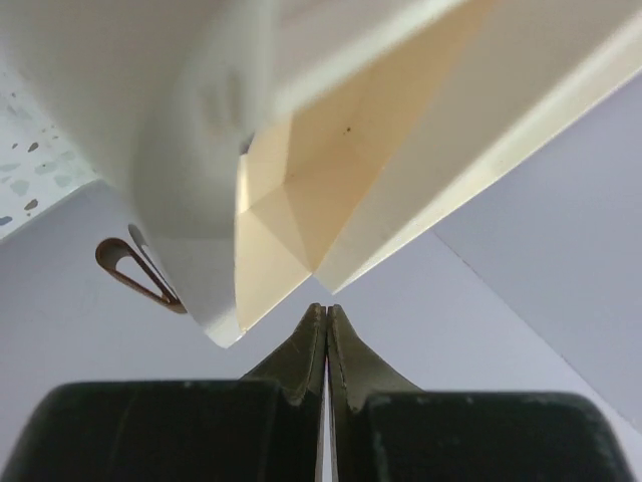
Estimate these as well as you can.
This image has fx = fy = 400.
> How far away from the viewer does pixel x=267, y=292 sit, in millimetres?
About 272 mm.
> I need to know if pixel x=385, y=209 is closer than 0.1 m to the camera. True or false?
False.
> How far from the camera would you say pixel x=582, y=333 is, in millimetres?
About 446 mm.
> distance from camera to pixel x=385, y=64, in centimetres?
About 24.7 cm.
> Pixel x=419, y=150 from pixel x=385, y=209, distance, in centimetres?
About 3.7 cm.
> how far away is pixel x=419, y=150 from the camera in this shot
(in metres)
About 0.117 m.
